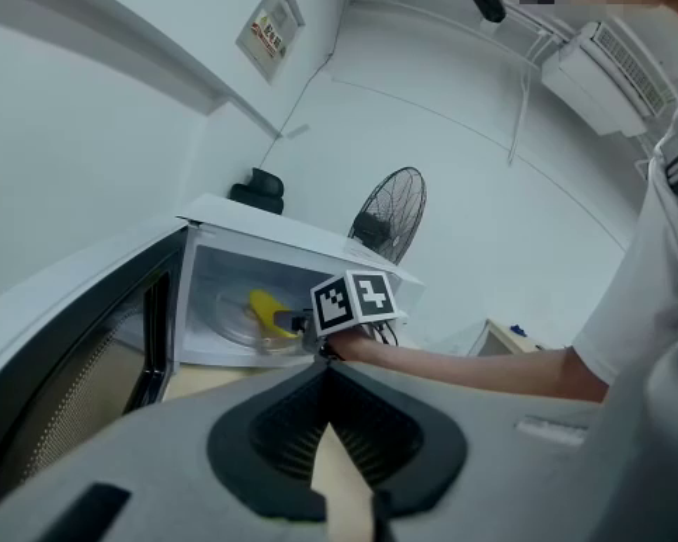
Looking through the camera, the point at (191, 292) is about 39.6 cm away.
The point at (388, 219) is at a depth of 118.6 cm.
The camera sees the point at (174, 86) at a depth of 59.7 cm.
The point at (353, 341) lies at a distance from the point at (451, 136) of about 183.6 cm.
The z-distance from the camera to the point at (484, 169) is 143.0 cm.
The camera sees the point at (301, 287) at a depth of 62.1 cm.
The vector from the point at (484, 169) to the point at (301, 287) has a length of 174.7 cm.
